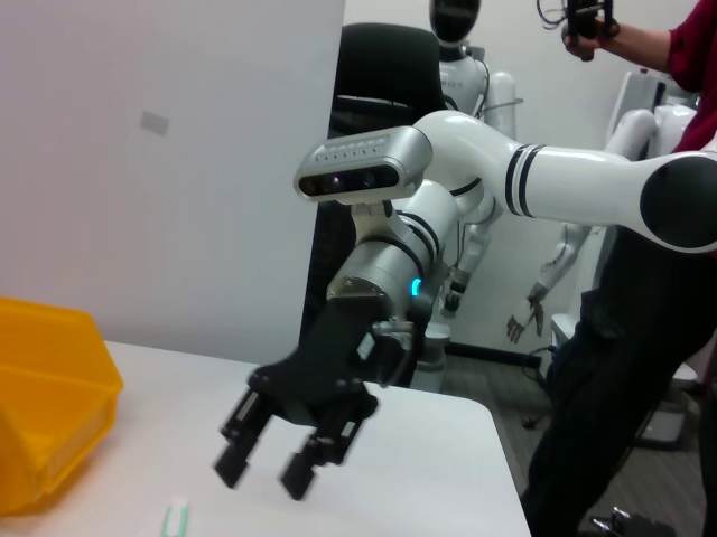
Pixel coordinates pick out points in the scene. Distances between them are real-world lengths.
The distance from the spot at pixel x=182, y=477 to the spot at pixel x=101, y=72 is 45.5 cm.
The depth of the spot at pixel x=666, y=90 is 244.8 cm.
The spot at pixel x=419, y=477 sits 62.3 cm from the camera.
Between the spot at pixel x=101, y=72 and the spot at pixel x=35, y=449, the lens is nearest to the spot at pixel x=35, y=449.
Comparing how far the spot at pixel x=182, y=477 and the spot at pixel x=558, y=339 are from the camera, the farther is the spot at pixel x=558, y=339.
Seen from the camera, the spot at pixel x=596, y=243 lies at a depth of 260.7 cm.
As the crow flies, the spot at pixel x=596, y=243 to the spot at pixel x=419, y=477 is 218.6 cm.
